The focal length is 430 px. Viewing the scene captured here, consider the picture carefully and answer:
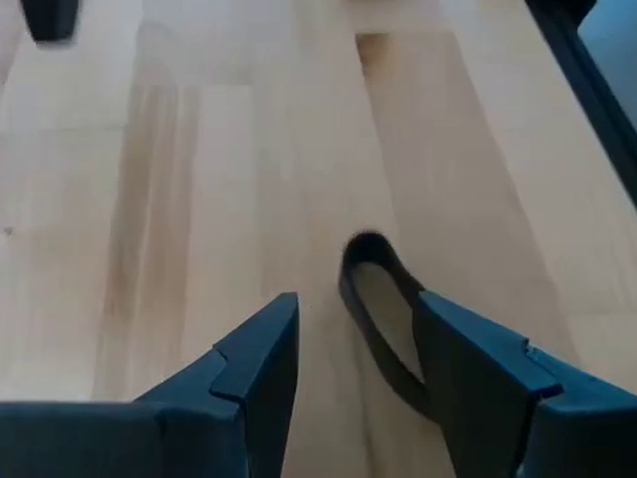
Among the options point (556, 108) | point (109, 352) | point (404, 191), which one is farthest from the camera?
point (556, 108)

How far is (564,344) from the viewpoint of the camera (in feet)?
0.427

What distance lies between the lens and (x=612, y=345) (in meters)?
0.131

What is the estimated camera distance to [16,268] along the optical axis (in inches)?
5.07

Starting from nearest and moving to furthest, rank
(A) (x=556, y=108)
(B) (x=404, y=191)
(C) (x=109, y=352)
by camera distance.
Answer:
(C) (x=109, y=352) → (B) (x=404, y=191) → (A) (x=556, y=108)

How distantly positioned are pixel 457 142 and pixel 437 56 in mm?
50

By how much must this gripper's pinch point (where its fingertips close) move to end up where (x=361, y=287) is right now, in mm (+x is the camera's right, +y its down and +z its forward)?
(4, -5, 25)

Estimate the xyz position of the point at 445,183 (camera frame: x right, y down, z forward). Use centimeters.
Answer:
(4.6, -2.0, 15.7)

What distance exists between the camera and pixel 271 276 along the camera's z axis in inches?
5.27

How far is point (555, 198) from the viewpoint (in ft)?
0.516

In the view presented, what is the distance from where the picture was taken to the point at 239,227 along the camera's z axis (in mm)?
141

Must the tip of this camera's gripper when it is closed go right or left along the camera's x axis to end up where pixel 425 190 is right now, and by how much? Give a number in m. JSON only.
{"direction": "right", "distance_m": 0.029}

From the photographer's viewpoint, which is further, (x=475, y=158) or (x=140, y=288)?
(x=475, y=158)

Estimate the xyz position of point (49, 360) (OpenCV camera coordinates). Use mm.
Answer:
(-74, 34, 117)

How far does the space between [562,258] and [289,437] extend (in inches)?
4.18

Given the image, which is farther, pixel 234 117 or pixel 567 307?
pixel 234 117

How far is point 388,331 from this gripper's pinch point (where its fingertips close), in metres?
0.023

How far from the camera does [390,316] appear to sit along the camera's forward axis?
13.0cm

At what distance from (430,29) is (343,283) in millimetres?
138

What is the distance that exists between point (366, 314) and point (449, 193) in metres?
0.057

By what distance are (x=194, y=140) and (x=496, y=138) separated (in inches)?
4.58

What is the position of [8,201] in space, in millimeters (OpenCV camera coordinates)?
(-102, -12, 140)

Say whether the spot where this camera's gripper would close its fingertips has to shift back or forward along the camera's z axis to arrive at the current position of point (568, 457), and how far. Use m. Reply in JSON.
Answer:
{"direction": "back", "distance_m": 0.059}

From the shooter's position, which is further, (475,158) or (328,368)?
(475,158)

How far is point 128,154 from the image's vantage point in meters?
0.152

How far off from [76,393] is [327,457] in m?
0.069

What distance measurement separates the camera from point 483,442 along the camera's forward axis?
0.232 ft
